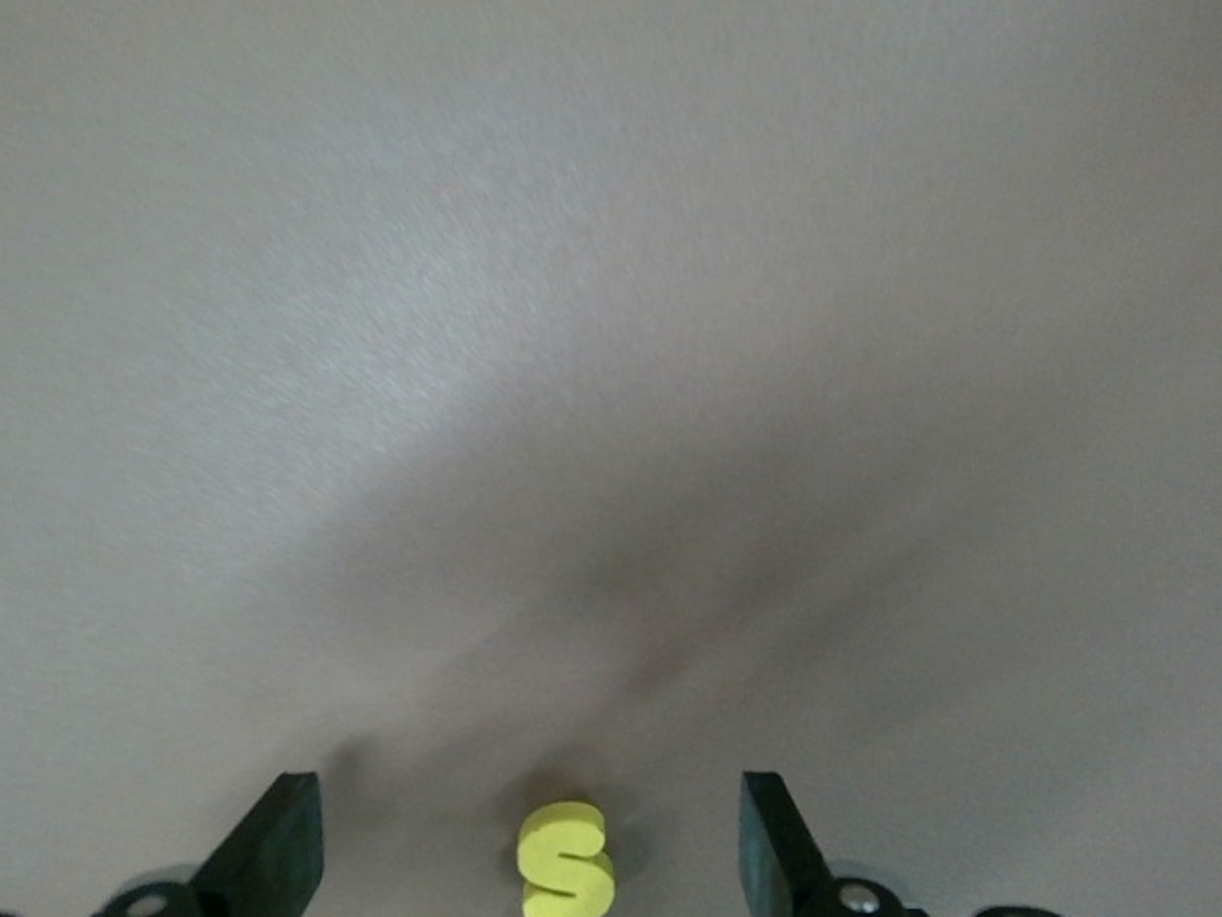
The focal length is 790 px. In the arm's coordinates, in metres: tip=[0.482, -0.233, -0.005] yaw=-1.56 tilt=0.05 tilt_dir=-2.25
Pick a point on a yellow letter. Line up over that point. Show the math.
Yellow letter: at (567, 871)
Where the gripper would land: (531, 784)
Offset right in the image ≈ 0.007 m
Offset up in the image ≈ -0.015 m
Image right, in the arm's axes = (cos(yaw), sin(yaw)) = (cos(-1.56), sin(-1.56)) = (0.011, -1.000)
Image up, in the arm's axes = (-sin(yaw), cos(yaw)) = (1.000, 0.011)
Move = offset right × image right + offset up × image up = 0.007 × (0.011, -1.000) + (-0.015) × (1.000, 0.011) = (-0.015, -0.007) m
Target = tip + move = (0.482, -0.233) + (-0.015, -0.007) = (0.467, -0.240) m
Distance to move = √((-0.015)² + (-0.007)²) = 0.017 m
Already lined up (within 0.02 m)? 0.017 < 0.02, so yes
